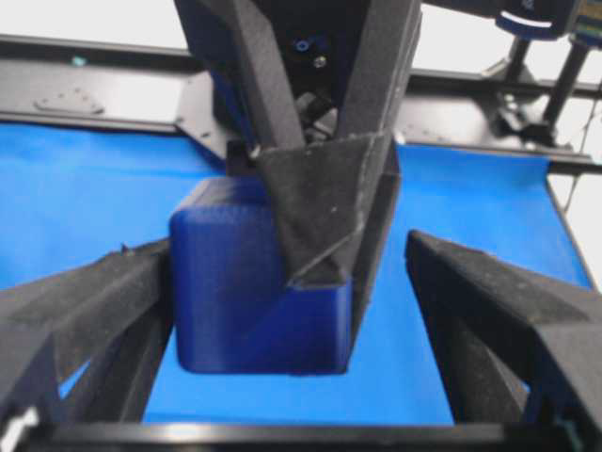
What distance is point (554, 175) from the camera at? Answer in inches. -> 26.1
Work out how far point (243, 290) is from point (475, 362). Answer in inches. -> 2.1
Need the farther of point (502, 88) and point (457, 146) from the camera. -> point (502, 88)
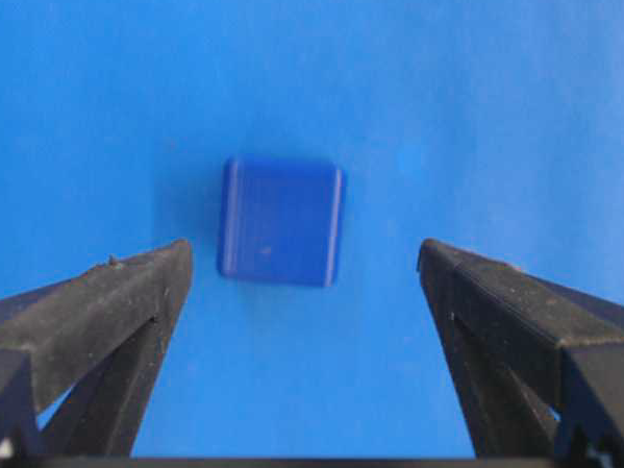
What distance is point (581, 304) from the camera at? Answer in inches. -> 4.4
Work out how far point (612, 274) is from point (556, 198). Answer in inches. -> 1.5
Need the farther of point (375, 213) and point (476, 368) from the camera. -> point (375, 213)
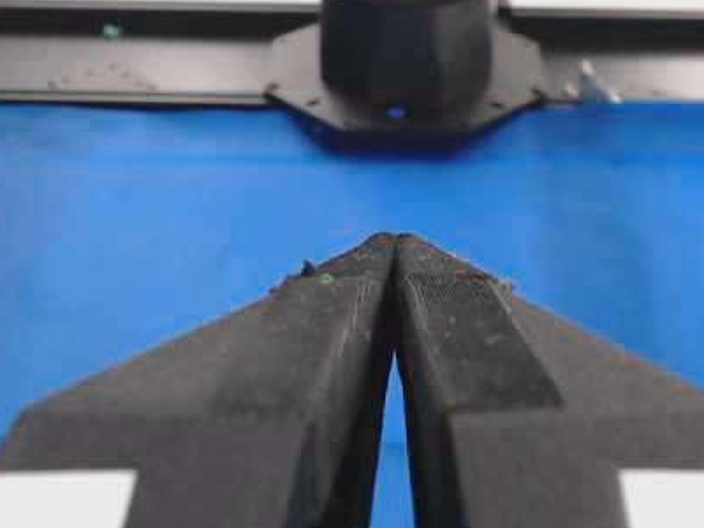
What distance is point (638, 249) from the camera at? Answer in inches. -> 26.0
Work out how far point (558, 500) is from point (270, 141). Answer in inches. -> 27.1
Need the farther of point (87, 331) and point (592, 205) from the camera. -> point (592, 205)
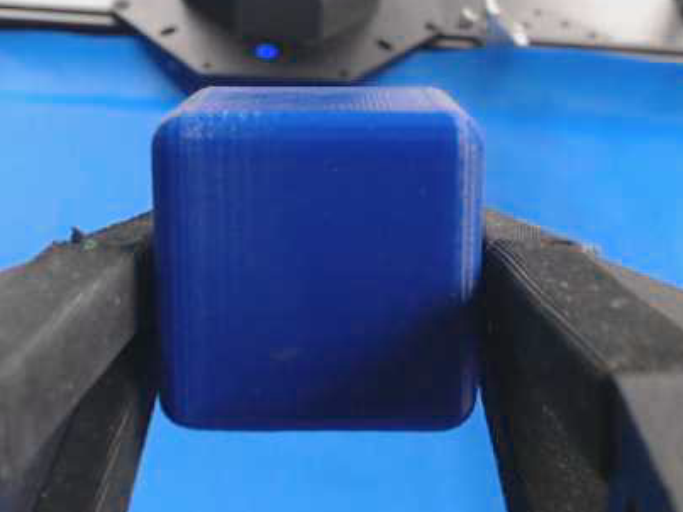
What distance is point (610, 297) from the camera at? Answer in inches. -> 4.6
Work out how far point (610, 297) is from point (400, 445). Answer in inches. -> 14.3
Need the farther of point (546, 122) and point (400, 445) from the camera. -> point (546, 122)
